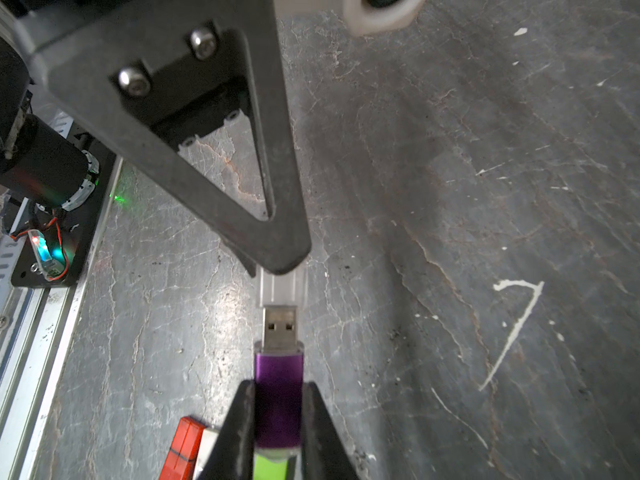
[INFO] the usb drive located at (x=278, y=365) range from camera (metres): 0.088
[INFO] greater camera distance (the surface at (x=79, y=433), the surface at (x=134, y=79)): surface at (x=79, y=433)
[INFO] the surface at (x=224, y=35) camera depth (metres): 0.070
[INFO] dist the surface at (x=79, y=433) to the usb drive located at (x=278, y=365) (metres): 0.196
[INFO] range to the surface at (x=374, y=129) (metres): 0.233
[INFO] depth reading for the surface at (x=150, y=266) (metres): 0.209
